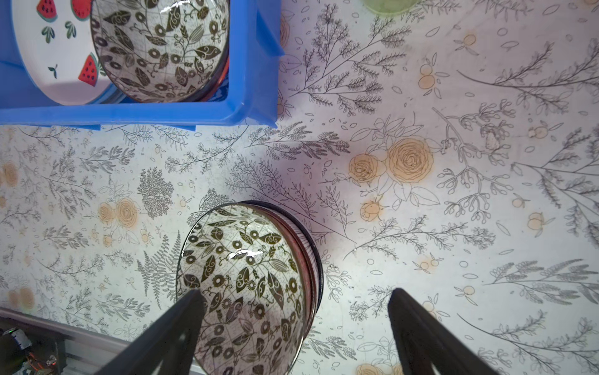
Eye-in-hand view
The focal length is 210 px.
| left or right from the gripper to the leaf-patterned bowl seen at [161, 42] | left |
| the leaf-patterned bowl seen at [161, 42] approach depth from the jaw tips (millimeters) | 179 |
